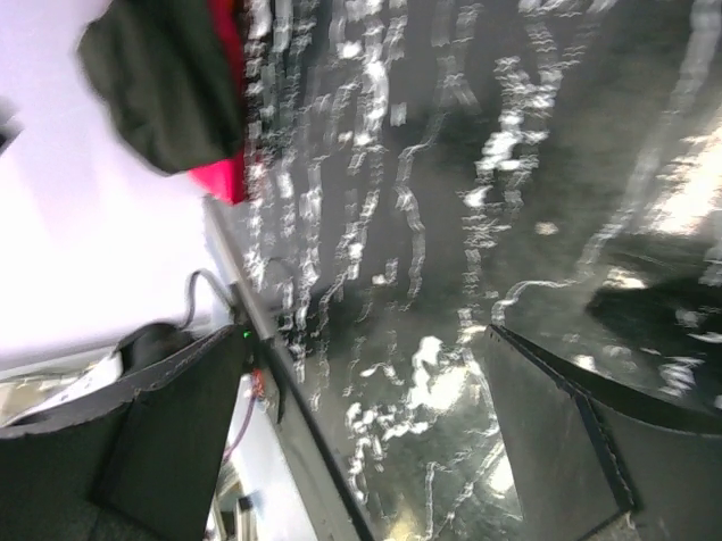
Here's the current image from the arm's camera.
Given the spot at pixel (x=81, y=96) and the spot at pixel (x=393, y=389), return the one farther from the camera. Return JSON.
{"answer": "spot at pixel (x=81, y=96)"}
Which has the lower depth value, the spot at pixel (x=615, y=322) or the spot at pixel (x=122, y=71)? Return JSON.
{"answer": "spot at pixel (x=615, y=322)"}
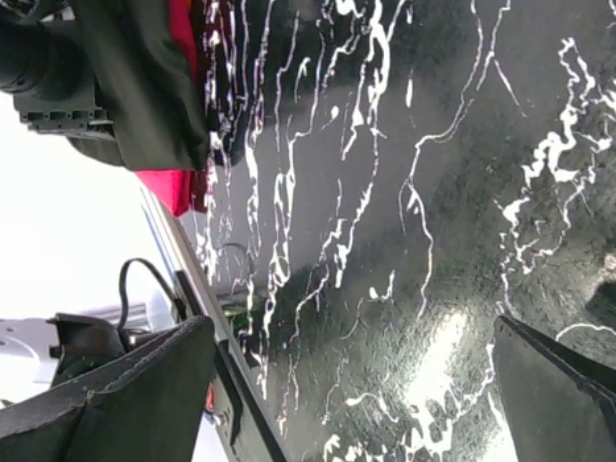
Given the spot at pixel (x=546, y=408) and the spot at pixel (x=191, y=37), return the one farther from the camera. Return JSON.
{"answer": "spot at pixel (x=191, y=37)"}
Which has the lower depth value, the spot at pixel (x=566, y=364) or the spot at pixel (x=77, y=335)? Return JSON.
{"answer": "spot at pixel (x=566, y=364)"}
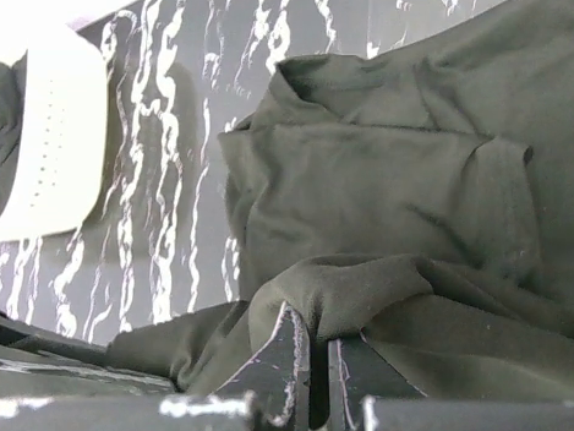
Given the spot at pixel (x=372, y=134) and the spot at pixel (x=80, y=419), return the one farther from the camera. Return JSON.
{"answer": "spot at pixel (x=372, y=134)"}
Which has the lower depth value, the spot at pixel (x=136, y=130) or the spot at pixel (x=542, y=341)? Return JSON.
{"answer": "spot at pixel (x=542, y=341)"}
